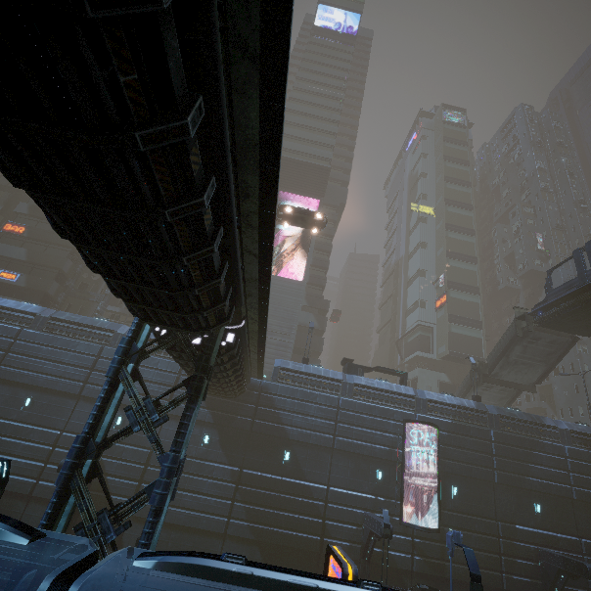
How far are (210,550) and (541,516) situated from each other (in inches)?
895

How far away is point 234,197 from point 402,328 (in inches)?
2098

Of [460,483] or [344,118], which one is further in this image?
[344,118]

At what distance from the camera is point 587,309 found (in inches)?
852

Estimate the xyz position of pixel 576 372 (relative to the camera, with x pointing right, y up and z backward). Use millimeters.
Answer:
(39084, -10695, -42448)

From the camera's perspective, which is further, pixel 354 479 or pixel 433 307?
pixel 433 307

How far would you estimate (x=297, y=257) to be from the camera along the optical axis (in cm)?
6467

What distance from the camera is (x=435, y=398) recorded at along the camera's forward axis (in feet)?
81.6

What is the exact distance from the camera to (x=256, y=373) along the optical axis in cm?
2245

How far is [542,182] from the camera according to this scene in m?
59.4

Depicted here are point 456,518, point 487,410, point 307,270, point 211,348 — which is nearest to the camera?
point 211,348

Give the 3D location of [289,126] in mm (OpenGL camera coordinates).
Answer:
(-905, 26135, -49152)

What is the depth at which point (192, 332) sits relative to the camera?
380 inches

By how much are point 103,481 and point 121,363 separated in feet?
11.7

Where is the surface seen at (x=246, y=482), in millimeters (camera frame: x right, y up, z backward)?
(-3219, -12346, -20422)

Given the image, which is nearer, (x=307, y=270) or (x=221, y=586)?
(x=221, y=586)

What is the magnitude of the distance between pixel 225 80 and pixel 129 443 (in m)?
23.3

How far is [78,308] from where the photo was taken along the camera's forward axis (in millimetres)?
37249

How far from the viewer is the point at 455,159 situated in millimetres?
63476

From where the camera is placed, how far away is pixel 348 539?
1961cm

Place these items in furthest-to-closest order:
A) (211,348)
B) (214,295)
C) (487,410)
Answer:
(487,410) → (211,348) → (214,295)

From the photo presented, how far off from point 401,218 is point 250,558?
67365 mm

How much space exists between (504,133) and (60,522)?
3836 inches
